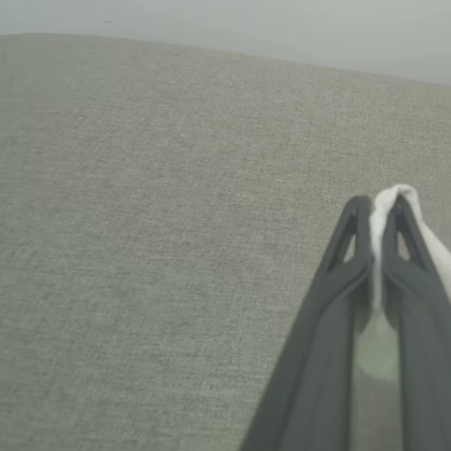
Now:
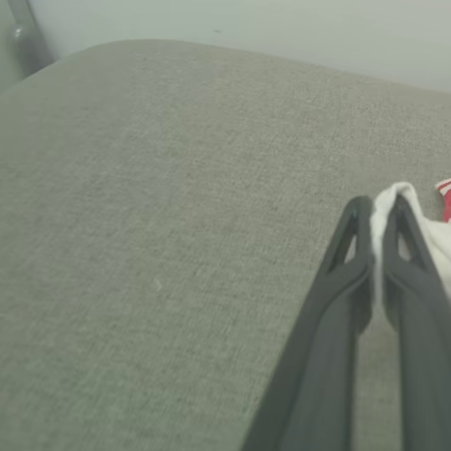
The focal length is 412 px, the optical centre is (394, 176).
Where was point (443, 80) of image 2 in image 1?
[344, 57]
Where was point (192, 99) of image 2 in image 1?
[45, 88]
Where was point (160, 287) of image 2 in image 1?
out of view
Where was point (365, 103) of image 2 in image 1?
[234, 80]
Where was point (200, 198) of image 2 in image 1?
[32, 183]
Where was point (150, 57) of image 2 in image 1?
[10, 50]
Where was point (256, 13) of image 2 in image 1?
[143, 1]
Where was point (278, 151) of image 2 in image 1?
[125, 132]
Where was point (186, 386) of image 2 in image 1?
out of view
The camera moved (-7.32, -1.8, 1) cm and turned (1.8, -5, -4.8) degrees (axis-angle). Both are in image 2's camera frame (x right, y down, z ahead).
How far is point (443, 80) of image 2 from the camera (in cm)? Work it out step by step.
Match in image 1: (344, 57)
Lens distortion: small
Corrected for the turn = (344, 57) rotated by (-1.8, 5, 4.8) degrees = (390, 69)
Parallax in x = 390 - 443 = -53 px
Pixels from centre = 390 - 394 = -4 px
Depth = (focal length * move right - pixels from centre * move ahead) / parallax = (412 * (-7.32) - (-4) * 1) / (-53) = (-3015.84 - (-4)) / (-53) = -3011.84 / (-53) = 56.8 cm
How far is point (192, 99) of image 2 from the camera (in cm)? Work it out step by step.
Match in image 1: (45, 88)
Lens distortion: too large to triangulate
Depth: about 31.2 cm
